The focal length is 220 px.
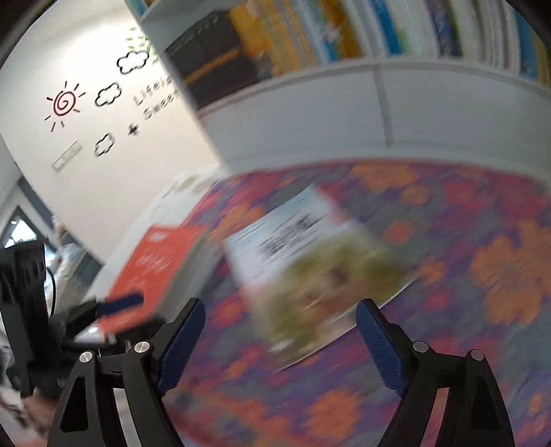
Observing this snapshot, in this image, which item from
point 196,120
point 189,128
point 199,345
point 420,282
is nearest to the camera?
point 420,282

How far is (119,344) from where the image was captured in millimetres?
108

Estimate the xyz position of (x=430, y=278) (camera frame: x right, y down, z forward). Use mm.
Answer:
(165, 55, 185)

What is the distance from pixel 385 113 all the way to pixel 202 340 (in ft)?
1.637

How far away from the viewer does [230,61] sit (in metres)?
0.412

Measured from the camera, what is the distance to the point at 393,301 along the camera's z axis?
0.188 m

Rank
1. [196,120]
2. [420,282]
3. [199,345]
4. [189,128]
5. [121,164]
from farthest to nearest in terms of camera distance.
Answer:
[189,128] > [121,164] > [196,120] > [199,345] > [420,282]

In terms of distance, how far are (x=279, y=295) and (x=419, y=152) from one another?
37.2cm

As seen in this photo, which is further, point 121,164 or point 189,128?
point 189,128

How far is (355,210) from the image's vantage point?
0.970 ft

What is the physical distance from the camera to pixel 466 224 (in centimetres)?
20.2

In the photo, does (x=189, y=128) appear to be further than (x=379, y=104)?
Yes

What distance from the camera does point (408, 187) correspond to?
0.942ft

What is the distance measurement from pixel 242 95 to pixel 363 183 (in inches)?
14.01

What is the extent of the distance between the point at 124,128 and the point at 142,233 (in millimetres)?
1235

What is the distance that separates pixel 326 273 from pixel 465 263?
0.169 metres

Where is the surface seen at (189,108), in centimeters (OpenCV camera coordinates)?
(-25.3, -34.7, 55.3)

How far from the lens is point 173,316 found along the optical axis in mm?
252

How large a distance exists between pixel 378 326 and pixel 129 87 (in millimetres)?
1975

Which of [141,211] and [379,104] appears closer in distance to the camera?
[379,104]

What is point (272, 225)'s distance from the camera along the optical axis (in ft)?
1.104

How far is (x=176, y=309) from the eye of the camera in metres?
0.259

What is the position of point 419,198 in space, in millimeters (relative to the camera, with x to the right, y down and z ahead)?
(205, -39, 264)
